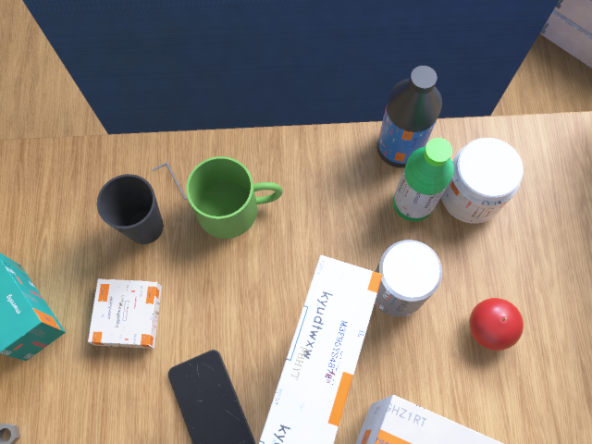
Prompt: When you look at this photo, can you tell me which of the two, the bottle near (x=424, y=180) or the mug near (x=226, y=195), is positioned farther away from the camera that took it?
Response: the mug

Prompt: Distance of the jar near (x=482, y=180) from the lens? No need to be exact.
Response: 783 millimeters

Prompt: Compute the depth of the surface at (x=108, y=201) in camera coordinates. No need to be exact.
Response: 799 millimeters

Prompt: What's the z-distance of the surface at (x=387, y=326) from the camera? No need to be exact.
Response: 824 millimeters

